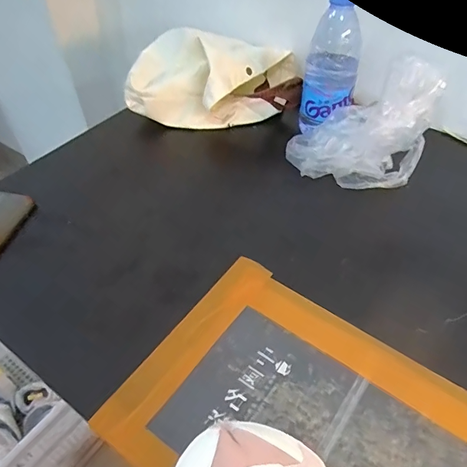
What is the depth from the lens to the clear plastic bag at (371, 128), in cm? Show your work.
Edge pixels: (302, 176), (441, 73)
Real span across the view ≈ 21.2 cm
Span in pixels = √((441 − 302)² + (176 − 73)²) = 173 px
Focal length ≈ 410 px
Distance from the camera = focal length × real span / span in pixels = 410 × 21.2 / 173 = 50.2 cm
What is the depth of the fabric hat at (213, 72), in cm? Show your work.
Edge pixels: (133, 63), (298, 102)
Real span across the view ≈ 26.1 cm
Span in pixels = √((298 − 133)² + (102 − 63)²) = 170 px
Distance from the camera = focal length × real span / span in pixels = 410 × 26.1 / 170 = 62.9 cm
